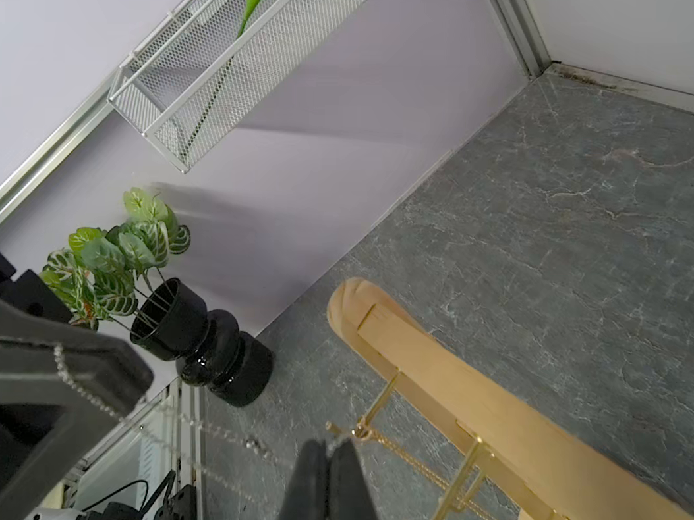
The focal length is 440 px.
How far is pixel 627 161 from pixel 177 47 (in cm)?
52.3

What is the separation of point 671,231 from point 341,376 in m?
0.371

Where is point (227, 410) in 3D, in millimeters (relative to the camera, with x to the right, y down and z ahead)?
(-177, 203, 662)

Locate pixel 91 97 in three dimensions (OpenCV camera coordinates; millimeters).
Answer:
(-310, -184, 503)

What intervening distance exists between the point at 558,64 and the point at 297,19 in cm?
43.5

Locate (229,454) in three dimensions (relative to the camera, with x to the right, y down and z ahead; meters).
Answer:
(-0.159, 0.241, 0.610)

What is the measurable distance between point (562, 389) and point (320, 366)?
0.294m

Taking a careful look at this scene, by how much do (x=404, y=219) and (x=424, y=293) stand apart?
13.7cm

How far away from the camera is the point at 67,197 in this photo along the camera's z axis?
573 millimetres

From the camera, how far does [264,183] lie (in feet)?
2.150

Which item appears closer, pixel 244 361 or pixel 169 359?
pixel 169 359

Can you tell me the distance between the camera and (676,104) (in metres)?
0.485

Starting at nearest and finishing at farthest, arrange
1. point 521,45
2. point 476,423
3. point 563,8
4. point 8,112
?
point 476,423 → point 8,112 → point 563,8 → point 521,45

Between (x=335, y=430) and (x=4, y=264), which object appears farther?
(x=335, y=430)

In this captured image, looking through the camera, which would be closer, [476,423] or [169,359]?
[476,423]

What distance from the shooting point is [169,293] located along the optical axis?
603mm

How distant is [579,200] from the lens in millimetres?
495

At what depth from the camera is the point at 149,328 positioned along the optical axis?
584 mm

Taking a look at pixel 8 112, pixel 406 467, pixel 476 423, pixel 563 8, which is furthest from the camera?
pixel 563 8

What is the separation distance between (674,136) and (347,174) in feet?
1.319

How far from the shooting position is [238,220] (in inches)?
26.38

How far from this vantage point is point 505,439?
0.436 ft

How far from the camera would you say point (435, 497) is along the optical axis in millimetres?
422
